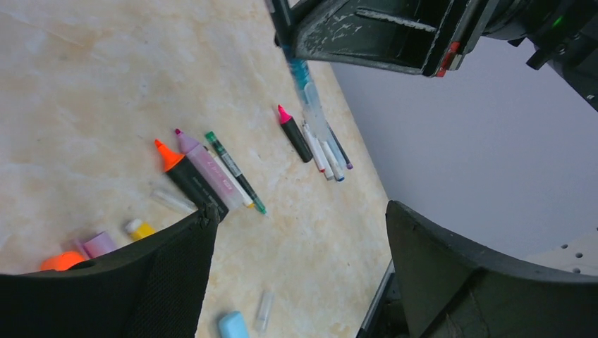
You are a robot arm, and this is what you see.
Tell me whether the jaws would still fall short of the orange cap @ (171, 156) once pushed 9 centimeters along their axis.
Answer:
yes
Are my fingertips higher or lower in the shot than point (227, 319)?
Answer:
The fingertips are higher in the shot.
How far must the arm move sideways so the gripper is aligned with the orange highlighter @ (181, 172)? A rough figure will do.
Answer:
The off-center distance of the orange highlighter @ (181, 172) from the gripper centerline is 12 centimeters to the left.
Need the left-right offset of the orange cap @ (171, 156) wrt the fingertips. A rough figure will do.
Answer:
The sideways correction needed to align the end effector with the orange cap @ (171, 156) is 12 centimeters to the left.
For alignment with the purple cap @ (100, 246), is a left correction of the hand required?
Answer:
yes
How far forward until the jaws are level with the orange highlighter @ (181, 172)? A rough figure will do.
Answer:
The along-axis distance from the fingertips to the orange highlighter @ (181, 172) works out to 10 centimeters.
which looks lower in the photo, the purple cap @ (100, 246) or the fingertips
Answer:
The purple cap @ (100, 246) is lower in the photo.
